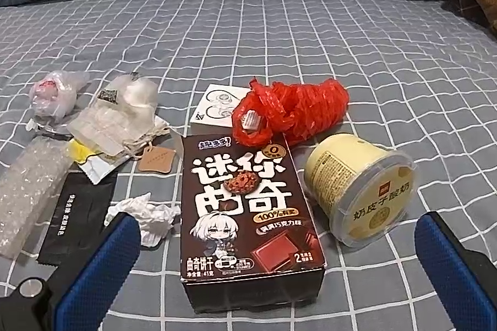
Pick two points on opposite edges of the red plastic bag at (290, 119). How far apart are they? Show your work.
Real span ~ 5.8 cm
Endpoints: (290, 84), (290, 144)
Span in pixels = 144 - 84 = 60 px
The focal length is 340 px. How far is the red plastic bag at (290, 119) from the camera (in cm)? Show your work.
Distance = focal length * real span / span in pixels = 340 * 5.8 / 60 = 32.9 cm
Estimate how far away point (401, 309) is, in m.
0.225
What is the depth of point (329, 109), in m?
0.360
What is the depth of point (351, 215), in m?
0.243
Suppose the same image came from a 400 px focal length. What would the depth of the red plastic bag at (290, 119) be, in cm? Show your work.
Distance = focal length * real span / span in pixels = 400 * 5.8 / 60 = 38.7 cm
